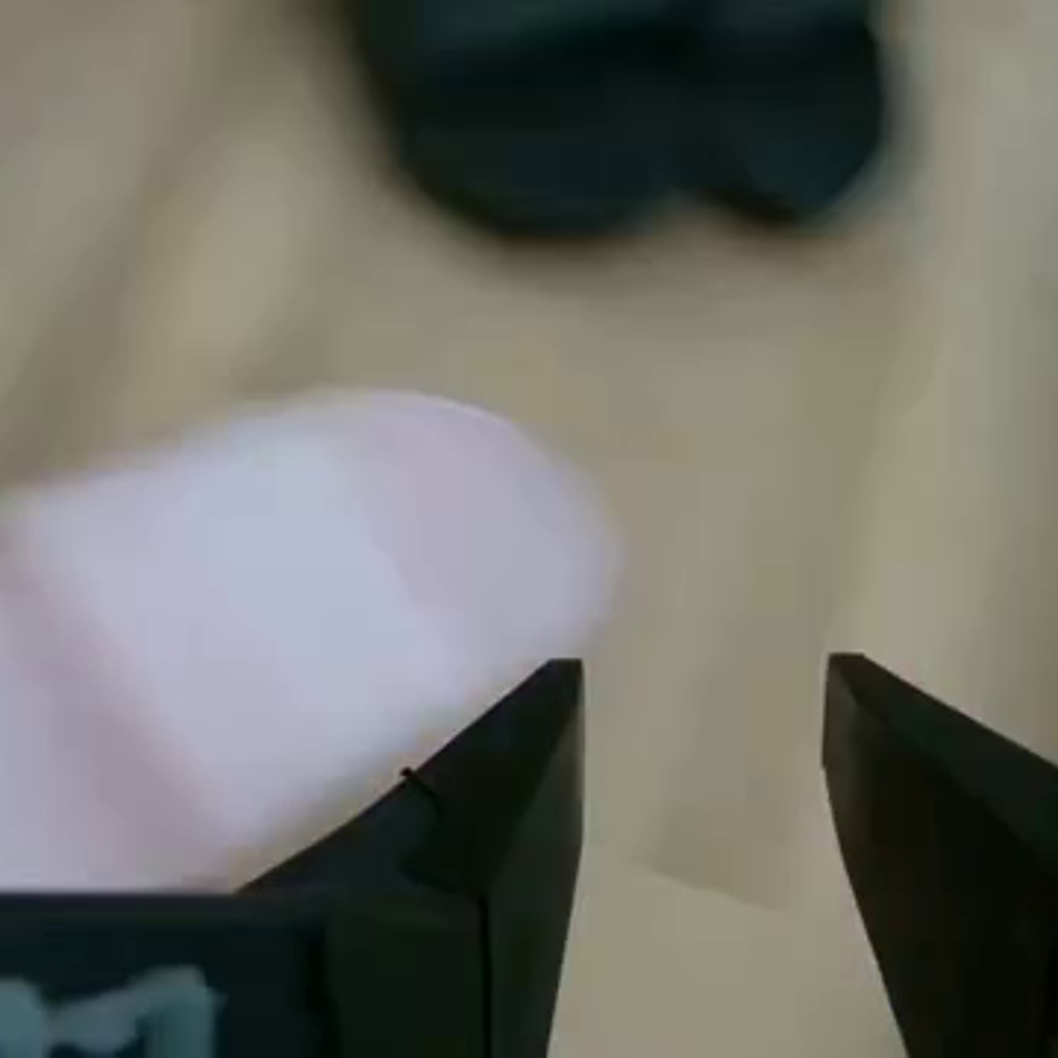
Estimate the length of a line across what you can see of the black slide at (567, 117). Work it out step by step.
Real size: about 9.3 cm
Endpoints: (389, 117), (677, 117)
Size in pixels = 677 - 389 = 288 px
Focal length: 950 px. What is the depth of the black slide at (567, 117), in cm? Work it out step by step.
Distance from the camera = focal length * real size / size in pixels = 950 * 9.3 / 288 = 30.7 cm
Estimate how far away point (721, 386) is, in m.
0.321
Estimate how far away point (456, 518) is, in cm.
28.9
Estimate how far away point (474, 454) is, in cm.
29.5
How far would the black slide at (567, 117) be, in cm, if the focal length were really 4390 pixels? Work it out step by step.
Distance from the camera = focal length * real size / size in pixels = 4390 * 9.3 / 288 = 141.8 cm
